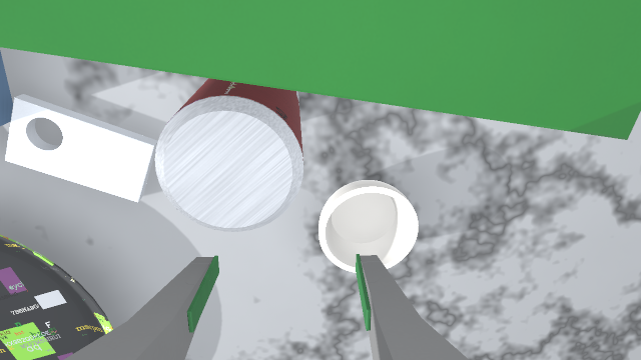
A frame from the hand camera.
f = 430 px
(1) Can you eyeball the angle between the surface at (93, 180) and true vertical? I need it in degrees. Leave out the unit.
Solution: 90
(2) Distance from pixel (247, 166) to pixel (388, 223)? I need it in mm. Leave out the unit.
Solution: 182
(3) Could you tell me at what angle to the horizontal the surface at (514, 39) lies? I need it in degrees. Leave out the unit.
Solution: 0
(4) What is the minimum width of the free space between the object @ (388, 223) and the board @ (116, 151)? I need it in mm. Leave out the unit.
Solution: 116
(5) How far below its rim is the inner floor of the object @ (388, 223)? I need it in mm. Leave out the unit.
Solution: 23
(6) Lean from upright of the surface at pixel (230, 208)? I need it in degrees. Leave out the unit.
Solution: 90
